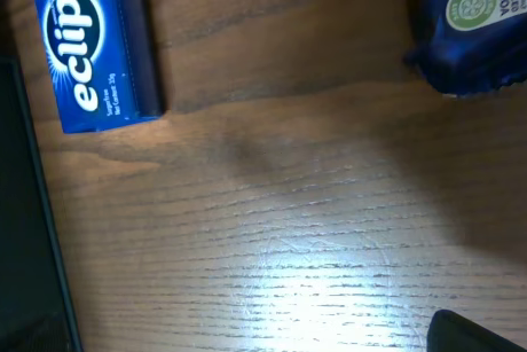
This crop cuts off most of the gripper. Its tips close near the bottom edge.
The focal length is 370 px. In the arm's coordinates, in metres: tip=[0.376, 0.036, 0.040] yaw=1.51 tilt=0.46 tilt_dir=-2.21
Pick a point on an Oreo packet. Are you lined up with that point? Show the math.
Oreo packet: pixel (493, 41)
Going straight down, the gripper lands at: (295, 272)
Offset right in the image: about 0.053 m
Offset up in the image: about 0.074 m
Image right, in the arm's axes = (cos(yaw), sin(yaw)) = (cos(1.51), sin(1.51)) = (0.061, 0.998)
Image up, in the arm's axes = (-sin(yaw), cos(yaw)) = (-0.998, 0.061)
Move = offset right * image right + offset up * image up = 0.053 * (0.061, 0.998) + 0.074 * (-0.998, 0.061) = (-0.071, 0.057) m
New position = tip + move = (0.376, 0.036) + (-0.071, 0.057) = (0.305, 0.093) m
Length of the move = sqrt((-0.071)^2 + 0.057^2) = 0.091 m
Lined up (within 0.02 m)? 0.091 >= 0.02, so no
